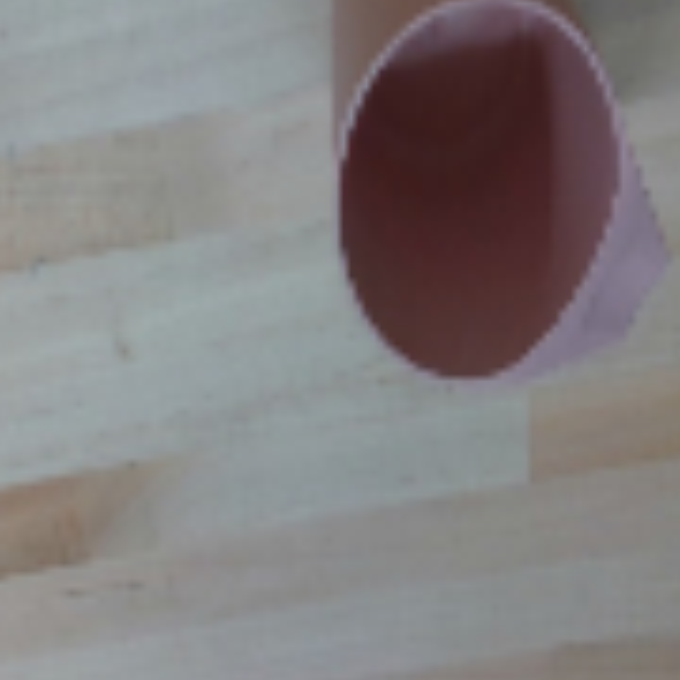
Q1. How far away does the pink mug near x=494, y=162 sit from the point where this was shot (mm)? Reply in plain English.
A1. In camera coordinates, the pink mug near x=494, y=162 has a depth of 327 mm.

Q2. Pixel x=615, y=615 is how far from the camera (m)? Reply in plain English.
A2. Seen from the camera, pixel x=615, y=615 lies at a depth of 0.431 m.

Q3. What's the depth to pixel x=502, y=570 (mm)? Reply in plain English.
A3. From where the picture was taken, pixel x=502, y=570 is about 422 mm away.

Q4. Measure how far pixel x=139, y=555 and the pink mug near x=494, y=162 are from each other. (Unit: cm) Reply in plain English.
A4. In the real scene, pixel x=139, y=555 and the pink mug near x=494, y=162 are separated by 20.7 cm, point to point.

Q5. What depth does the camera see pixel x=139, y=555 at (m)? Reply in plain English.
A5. From the lens, pixel x=139, y=555 is about 0.418 m away.

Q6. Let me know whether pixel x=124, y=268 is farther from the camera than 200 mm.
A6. Yep.

